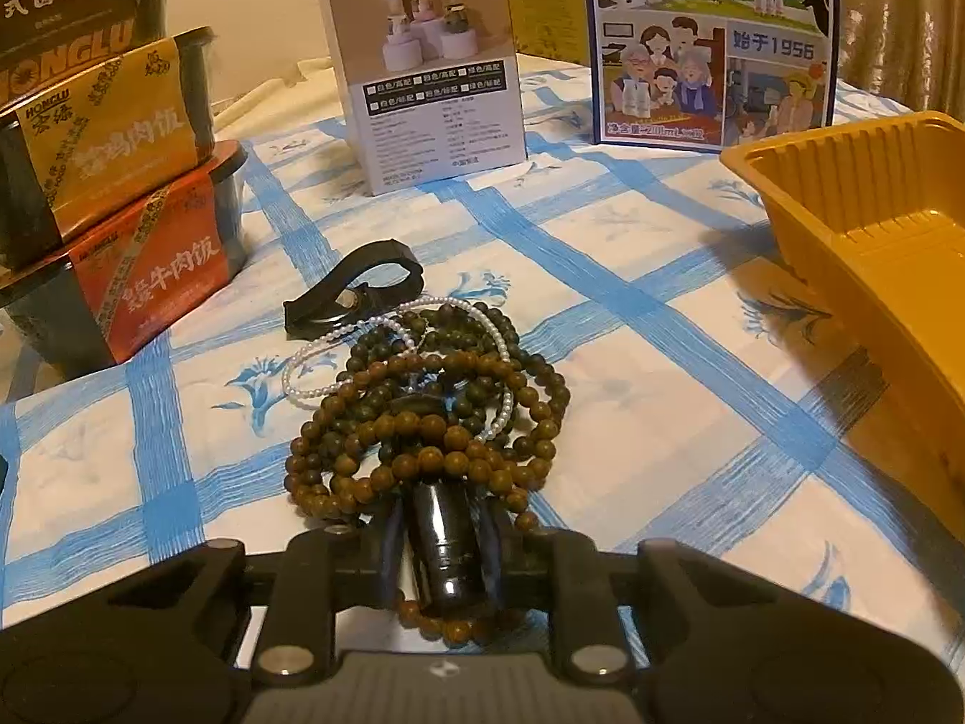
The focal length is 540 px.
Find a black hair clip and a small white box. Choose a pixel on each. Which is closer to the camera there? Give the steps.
Black hair clip: at (355, 291), depth ≈ 28.8 cm
Small white box: at (430, 79), depth ≈ 35.2 cm
Compare the depths: 28.8 < 35.2
Closer: black hair clip
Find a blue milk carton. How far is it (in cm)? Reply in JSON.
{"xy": [710, 29], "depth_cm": 32.9}
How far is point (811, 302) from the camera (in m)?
0.233
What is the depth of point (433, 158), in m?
0.392
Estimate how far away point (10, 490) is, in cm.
21.5
